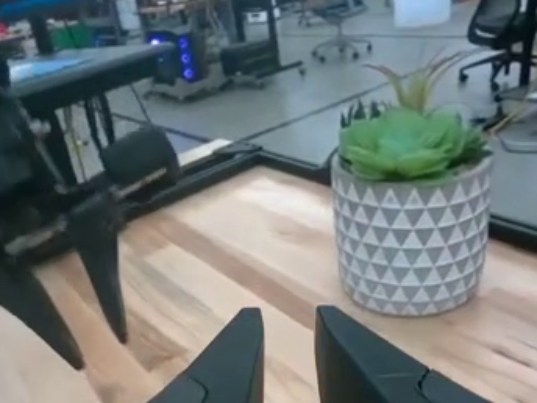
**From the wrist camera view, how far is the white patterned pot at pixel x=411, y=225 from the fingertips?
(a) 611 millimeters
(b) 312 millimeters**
b

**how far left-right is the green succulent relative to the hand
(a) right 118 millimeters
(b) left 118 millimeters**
a

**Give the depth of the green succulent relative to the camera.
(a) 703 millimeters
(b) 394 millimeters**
b

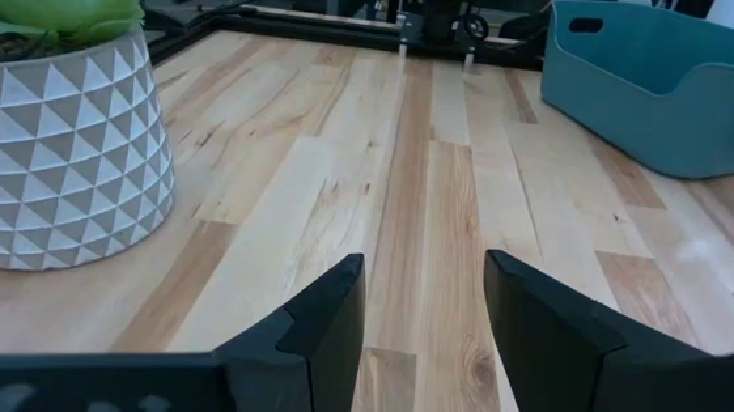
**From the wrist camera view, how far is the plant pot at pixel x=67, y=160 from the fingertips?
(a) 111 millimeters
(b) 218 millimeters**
b

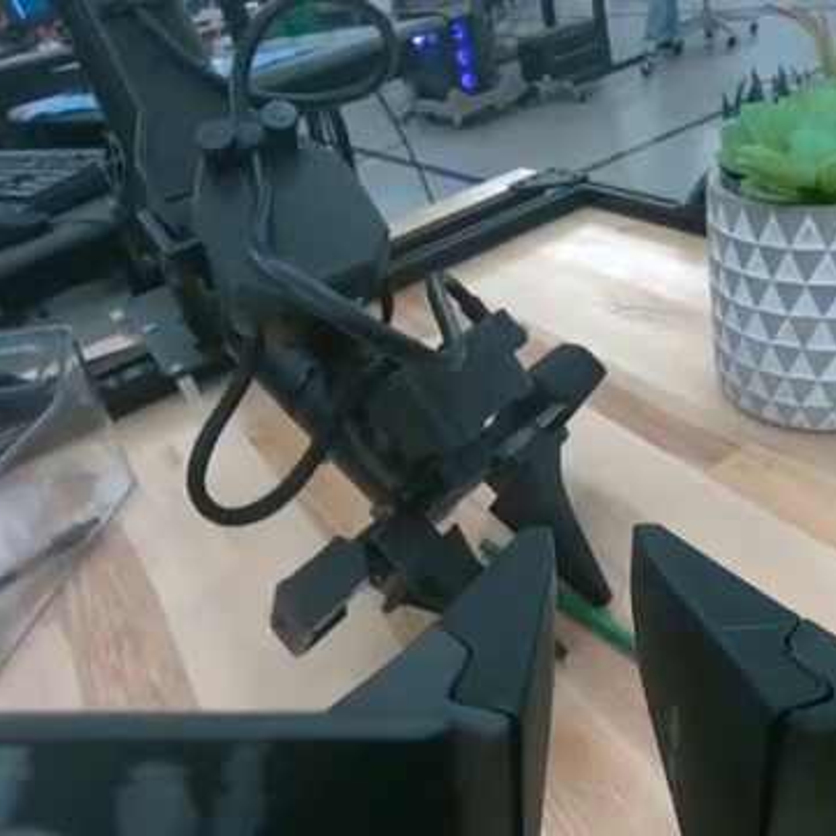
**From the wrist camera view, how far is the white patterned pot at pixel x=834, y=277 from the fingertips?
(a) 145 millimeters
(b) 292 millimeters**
b

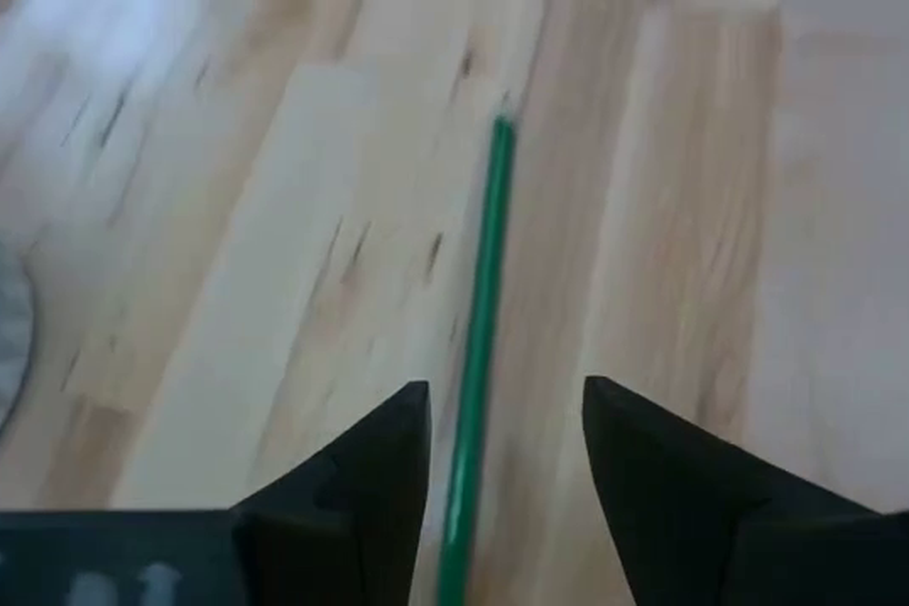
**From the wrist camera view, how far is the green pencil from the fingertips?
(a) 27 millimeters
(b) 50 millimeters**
b

